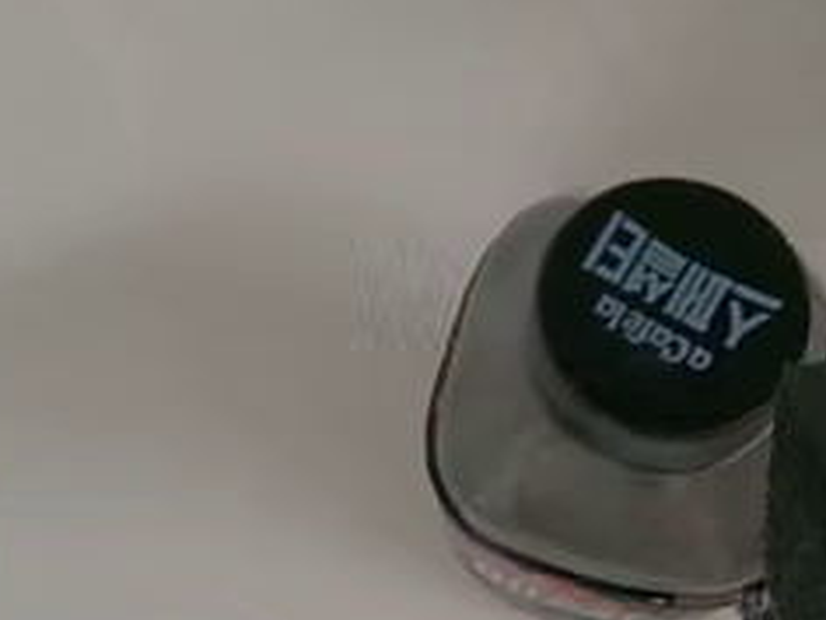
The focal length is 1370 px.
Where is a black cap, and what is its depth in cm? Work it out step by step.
Position in the image: (677, 295)
Opposite edges: (582, 397), (765, 214)
Size in the image = sqrt((765 - 582)^2 + (397 - 214)^2) = 259 px
Real size: about 3.7 cm
Depth = focal length * real size / size in the image = 1370 * 3.7 / 259 = 19.6 cm
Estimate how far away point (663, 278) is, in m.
0.19
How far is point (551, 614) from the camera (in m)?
0.34
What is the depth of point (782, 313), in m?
0.19
